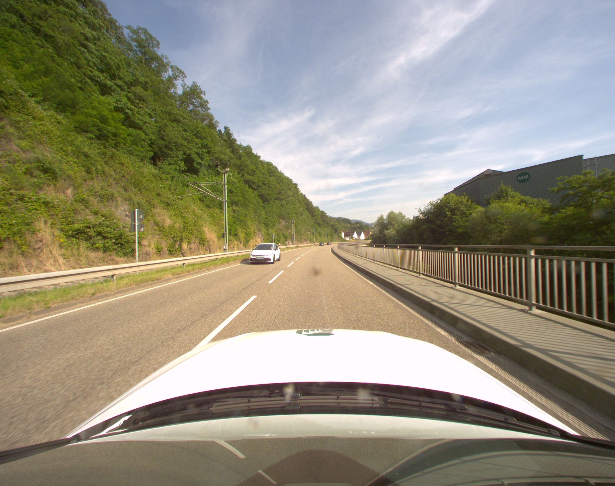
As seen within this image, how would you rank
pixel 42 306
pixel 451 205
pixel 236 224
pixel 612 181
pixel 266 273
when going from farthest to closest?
pixel 451 205, pixel 236 224, pixel 612 181, pixel 266 273, pixel 42 306

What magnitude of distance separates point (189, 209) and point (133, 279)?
26994 mm

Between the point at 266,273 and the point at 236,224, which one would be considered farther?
the point at 236,224

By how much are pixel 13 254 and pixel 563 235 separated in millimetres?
43292

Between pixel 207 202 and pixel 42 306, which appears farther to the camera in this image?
pixel 207 202

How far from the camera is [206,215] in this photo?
3665 centimetres

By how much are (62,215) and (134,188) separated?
10257 mm

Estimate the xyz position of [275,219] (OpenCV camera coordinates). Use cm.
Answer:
(-1129, -685, 7227)

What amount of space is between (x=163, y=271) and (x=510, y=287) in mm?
11652

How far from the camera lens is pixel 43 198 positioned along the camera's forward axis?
1336 cm

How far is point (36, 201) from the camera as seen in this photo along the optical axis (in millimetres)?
13253

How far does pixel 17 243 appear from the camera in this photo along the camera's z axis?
11948mm

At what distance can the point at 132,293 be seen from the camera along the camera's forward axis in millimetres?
7153

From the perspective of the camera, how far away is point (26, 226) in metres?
12.2

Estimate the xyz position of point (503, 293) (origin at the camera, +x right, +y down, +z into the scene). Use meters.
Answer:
(4.14, 1.11, 4.97)

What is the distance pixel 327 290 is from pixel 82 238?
18523 mm

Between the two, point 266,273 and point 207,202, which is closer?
point 266,273

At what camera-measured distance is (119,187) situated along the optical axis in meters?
22.3

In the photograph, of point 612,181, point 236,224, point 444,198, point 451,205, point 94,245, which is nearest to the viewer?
point 94,245

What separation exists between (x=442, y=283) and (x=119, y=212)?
24.3m

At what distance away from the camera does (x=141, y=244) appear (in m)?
21.0

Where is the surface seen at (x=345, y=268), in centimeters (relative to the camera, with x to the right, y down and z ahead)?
(196, 157, 1361)

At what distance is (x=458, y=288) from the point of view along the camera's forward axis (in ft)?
21.0
